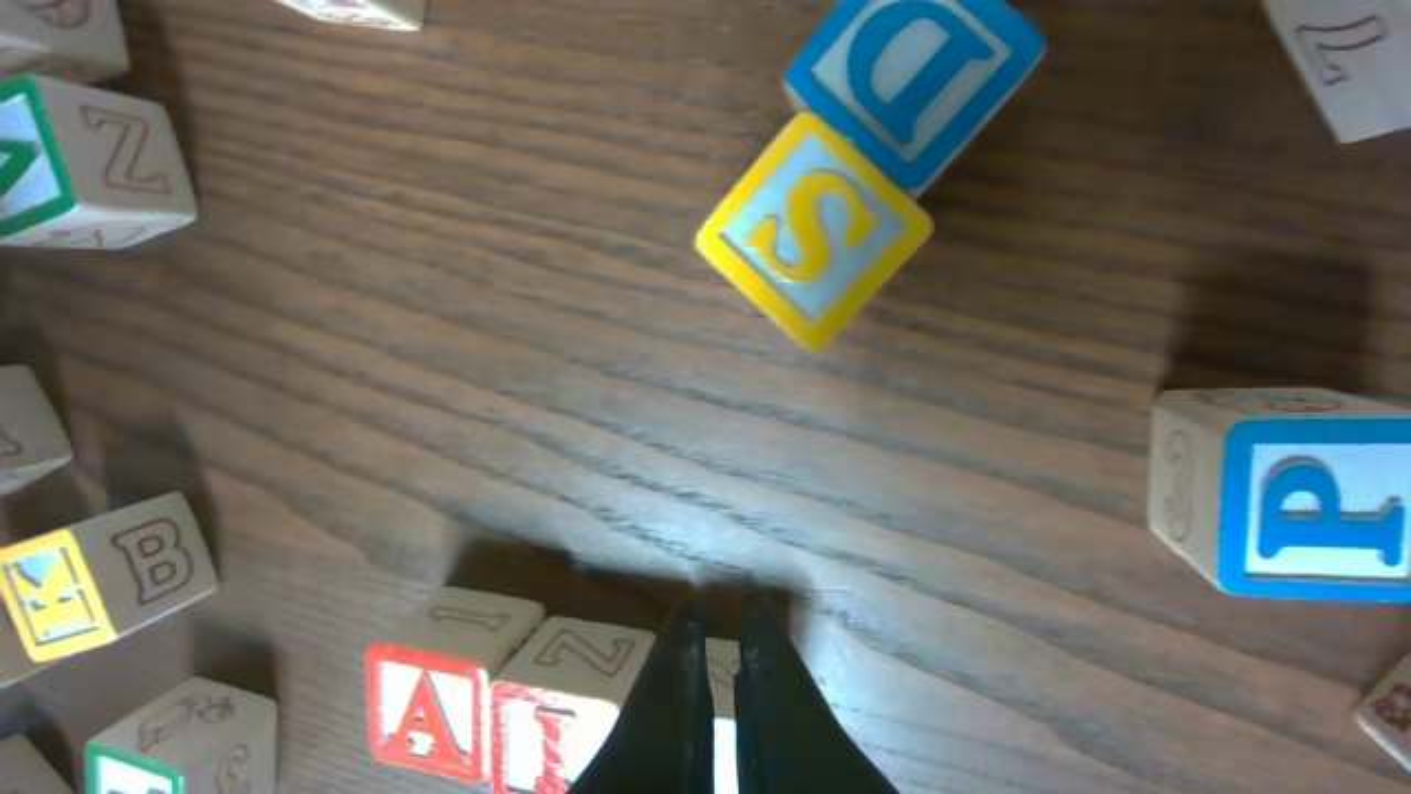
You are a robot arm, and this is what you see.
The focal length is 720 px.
Input: Looking at the block seen at 816,228, how wide is it (m)? Number only.
Output: 0.030
Input: What's the as-the-crow-flies distance from the block seen at 816,228 to the blue-framed cube seen at 909,69 (m)? Number only.
Output: 0.028
Input: Depth estimate for the block seen at 816,228, please. Give it in m. Number only.
Output: 0.120
Input: How far does the camera sit from the blue-framed cube seen at 909,69 (m)? Number only.
Output: 0.114
